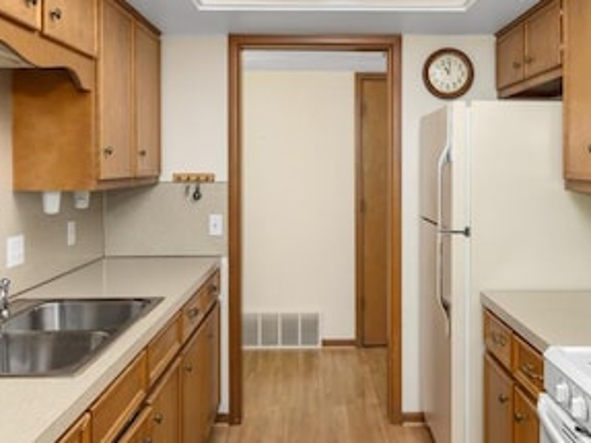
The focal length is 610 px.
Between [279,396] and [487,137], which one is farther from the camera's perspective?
[279,396]

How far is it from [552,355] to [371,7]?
180cm

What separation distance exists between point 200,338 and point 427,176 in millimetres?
1335

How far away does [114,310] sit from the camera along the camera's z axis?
2291 mm

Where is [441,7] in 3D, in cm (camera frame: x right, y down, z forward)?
(71, -103, 283)

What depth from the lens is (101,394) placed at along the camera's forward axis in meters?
1.53

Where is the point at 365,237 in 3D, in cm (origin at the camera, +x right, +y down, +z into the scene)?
(55, 12, 477)

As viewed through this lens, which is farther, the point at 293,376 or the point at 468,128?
the point at 293,376

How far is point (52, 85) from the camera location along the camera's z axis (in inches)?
92.2

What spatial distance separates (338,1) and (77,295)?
66.9 inches

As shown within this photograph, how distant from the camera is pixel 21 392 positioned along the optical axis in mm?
1393

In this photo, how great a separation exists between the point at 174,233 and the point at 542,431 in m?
2.22

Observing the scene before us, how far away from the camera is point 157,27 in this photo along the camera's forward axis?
10.4 feet

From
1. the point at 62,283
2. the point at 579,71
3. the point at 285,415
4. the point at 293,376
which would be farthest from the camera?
the point at 293,376

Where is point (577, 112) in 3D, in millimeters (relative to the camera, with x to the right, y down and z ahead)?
(1086, -423, 2276)

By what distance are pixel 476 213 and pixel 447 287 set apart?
0.35 m

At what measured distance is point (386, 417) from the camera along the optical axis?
357 centimetres

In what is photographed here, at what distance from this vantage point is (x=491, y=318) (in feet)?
7.89

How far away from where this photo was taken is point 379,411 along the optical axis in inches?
144

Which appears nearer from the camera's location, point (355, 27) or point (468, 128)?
point (468, 128)

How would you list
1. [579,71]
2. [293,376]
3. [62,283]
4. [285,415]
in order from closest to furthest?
[579,71] → [62,283] → [285,415] → [293,376]

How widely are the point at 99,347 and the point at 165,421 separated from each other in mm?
585

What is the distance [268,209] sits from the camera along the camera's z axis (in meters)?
4.85
